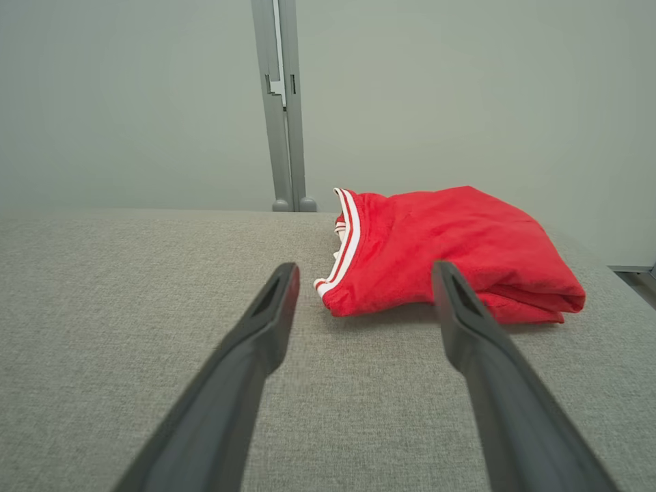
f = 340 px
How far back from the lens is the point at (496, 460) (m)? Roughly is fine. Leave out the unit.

0.06

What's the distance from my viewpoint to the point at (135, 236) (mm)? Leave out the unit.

396

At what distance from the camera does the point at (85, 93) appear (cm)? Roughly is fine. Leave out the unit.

69

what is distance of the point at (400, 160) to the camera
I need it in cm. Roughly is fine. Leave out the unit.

71

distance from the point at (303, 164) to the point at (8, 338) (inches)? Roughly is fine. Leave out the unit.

22

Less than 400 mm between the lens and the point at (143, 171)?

No

